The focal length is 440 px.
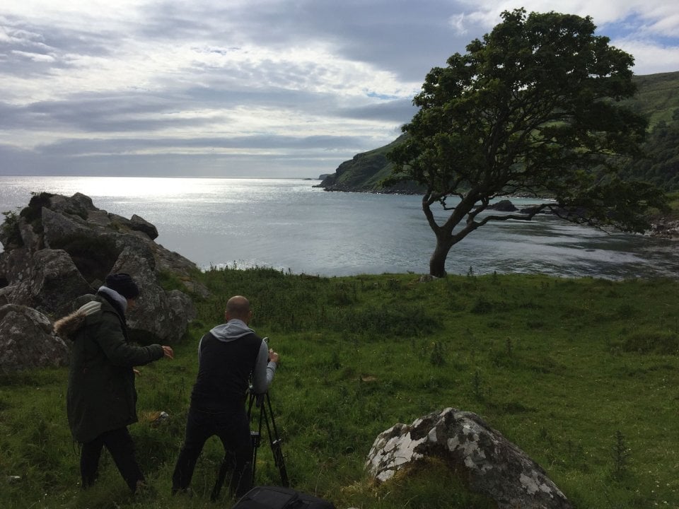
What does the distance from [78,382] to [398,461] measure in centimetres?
435

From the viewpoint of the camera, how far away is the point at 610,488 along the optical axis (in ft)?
22.1

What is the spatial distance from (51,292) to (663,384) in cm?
1885

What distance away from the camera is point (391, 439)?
271 inches

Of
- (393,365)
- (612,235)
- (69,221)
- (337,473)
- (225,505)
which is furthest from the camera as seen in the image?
(612,235)

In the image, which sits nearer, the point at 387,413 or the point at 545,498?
the point at 545,498

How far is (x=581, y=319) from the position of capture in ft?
60.4

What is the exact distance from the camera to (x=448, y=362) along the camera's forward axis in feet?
43.2

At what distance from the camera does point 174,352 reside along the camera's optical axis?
1434cm

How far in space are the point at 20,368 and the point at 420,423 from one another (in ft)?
31.8

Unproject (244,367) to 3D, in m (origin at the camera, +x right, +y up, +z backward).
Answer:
(-1.16, -1.38, -5.35)

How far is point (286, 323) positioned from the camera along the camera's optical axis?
17516mm

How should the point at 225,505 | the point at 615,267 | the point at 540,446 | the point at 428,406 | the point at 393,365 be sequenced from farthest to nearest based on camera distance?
the point at 615,267, the point at 393,365, the point at 428,406, the point at 540,446, the point at 225,505

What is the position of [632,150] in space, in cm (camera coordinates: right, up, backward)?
(1564, 553, -2342)

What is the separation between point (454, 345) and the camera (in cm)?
1530

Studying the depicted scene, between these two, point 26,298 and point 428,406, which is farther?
point 26,298

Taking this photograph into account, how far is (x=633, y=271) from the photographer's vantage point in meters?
43.0

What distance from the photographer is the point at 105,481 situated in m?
5.87

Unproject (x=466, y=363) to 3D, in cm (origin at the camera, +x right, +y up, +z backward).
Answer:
(384, -328, -1328)

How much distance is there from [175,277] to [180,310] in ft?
22.6

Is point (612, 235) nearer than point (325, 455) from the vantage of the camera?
No

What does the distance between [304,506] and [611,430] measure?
8.41 meters

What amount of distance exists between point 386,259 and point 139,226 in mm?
27082
